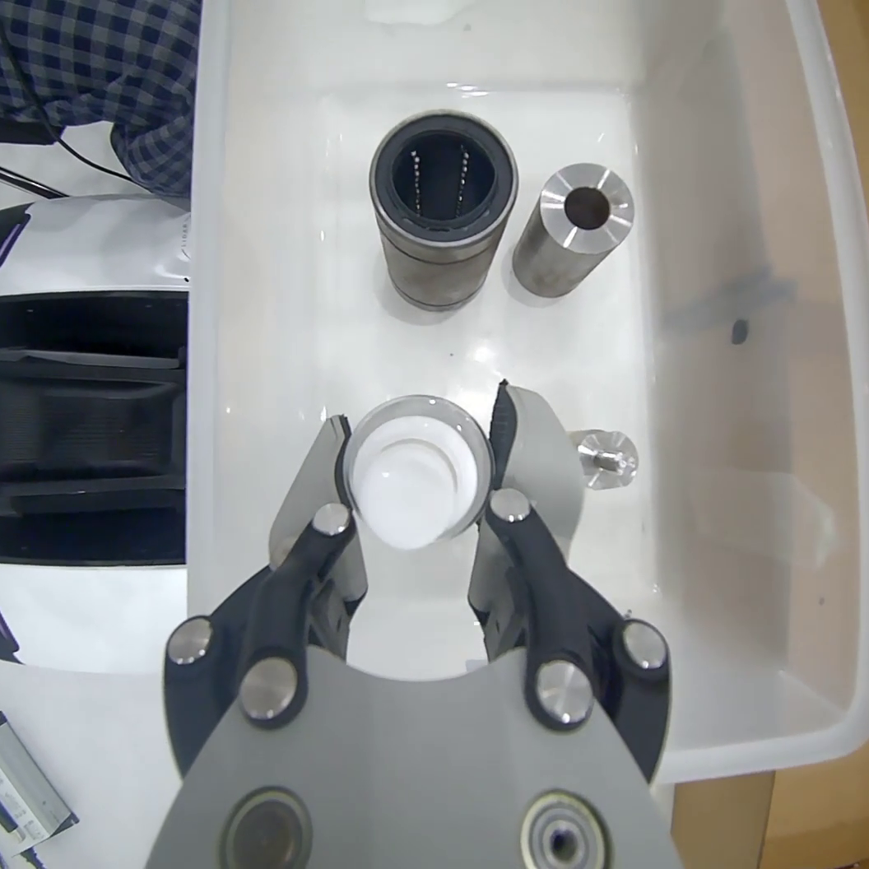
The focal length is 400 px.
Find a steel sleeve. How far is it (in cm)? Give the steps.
Pixel: (571, 231)
Edges: (538, 199), (601, 262)
Span in the image = sqrt((601 - 538)^2 + (262 - 199)^2) = 89 px
True span: about 3.5 cm
Depth = focal length * true span / span in the image = 400 * 3.5 / 89 = 15.7 cm
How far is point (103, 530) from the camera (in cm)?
47.8
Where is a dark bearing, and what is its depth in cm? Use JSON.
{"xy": [442, 221], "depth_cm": 13.0}
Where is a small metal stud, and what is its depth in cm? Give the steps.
Pixel: (606, 458)
Edges: (602, 430), (611, 489)
Span in the image = sqrt((611 - 602)^2 + (489 - 430)^2) = 60 px
True span: about 2.4 cm
Depth = focal length * true span / span in the image = 400 * 2.4 / 60 = 16.0 cm
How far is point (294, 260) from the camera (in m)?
0.20
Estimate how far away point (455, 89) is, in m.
0.20
